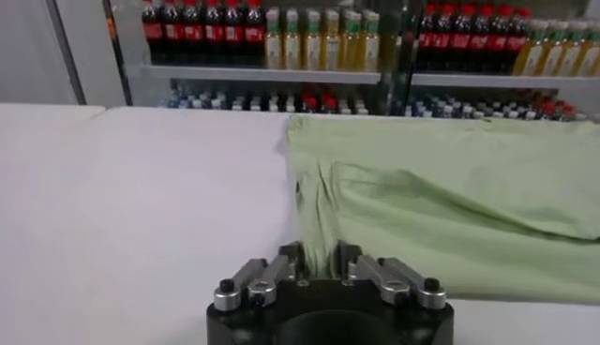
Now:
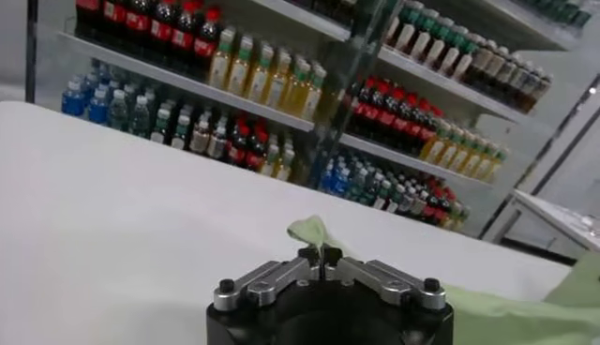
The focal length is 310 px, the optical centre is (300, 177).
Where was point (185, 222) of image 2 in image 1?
[266, 162]
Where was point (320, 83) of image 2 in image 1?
[375, 28]
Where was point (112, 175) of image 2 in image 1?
[199, 140]
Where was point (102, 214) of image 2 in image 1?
[196, 166]
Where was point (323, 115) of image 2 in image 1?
[388, 62]
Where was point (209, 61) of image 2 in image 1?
[263, 45]
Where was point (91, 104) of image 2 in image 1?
hidden
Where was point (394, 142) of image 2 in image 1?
[476, 65]
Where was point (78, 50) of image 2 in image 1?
[158, 76]
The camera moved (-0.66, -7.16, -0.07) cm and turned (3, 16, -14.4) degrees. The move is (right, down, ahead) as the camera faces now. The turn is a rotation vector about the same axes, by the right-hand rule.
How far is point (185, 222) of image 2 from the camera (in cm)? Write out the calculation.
In image 1: (266, 162)
Lens distortion: small
Corrected for the turn = (266, 162) rotated by (-3, -16, 14.4) degrees = (177, 158)
Parallax in y = 158 - 222 = -64 px
Pixels from centre = 158 - 177 = -19 px
Depth = (focal length * move down - pixels from centre * move ahead) / parallax = (310 * (-7.16) - (-19) * (-0.07)) / (-64) = (-2219.6 - 1.33) / (-64) = -2220.93 / (-64) = 34.7 cm
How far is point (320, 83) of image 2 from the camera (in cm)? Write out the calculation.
In image 1: (375, 28)
Lens distortion: small
Corrected for the turn = (375, 28) rotated by (-3, -16, 14.4) degrees = (318, 64)
Parallax in y = 64 - 83 = -19 px
Pixels from centre = 64 - 177 = -113 px
Depth = (focal length * move down - pixels from centre * move ahead) / parallax = (310 * (-7.16) - (-113) * (-0.07)) / (-19) = (-2219.6 - 7.91) / (-19) = -2227.51 / (-19) = 117.2 cm
